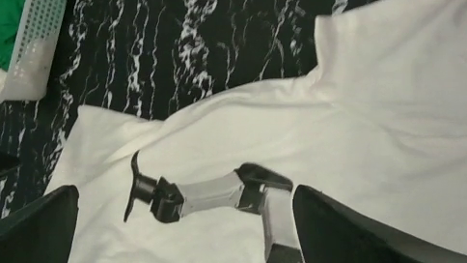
The white t-shirt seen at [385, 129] is positioned to the gripper's right.
